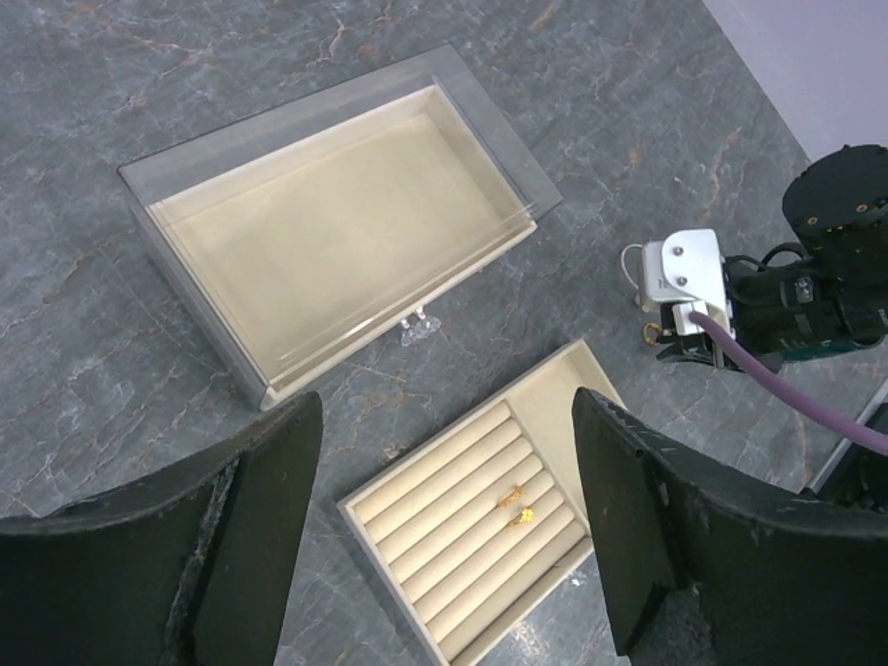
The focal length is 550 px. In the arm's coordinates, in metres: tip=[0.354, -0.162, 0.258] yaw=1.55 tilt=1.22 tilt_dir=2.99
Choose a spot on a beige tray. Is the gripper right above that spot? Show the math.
Beige tray: at (464, 572)
Where the gripper would land: (329, 470)
Offset right in the picture ≈ 0.094 m
Offset up in the picture ≈ -0.067 m
Picture right, in the arm's axes = (cos(yaw), sin(yaw)) = (cos(1.55), sin(1.55)) = (0.021, 1.000)
Picture up, in the arm's axes = (-sin(yaw), cos(yaw)) = (-1.000, 0.021)
Move = offset right × picture right + offset up × picture up = 0.094 × (0.021, 1.000) + (-0.067) × (-1.000, 0.021) = (0.069, 0.093) m
Target = tip + move = (0.354, -0.162) + (0.069, 0.093) = (0.423, -0.069) m
Distance to move = √(0.069² + 0.093²) = 0.116 m
Lined up (within 0.02 m)? 0.116 ≥ 0.02, so no
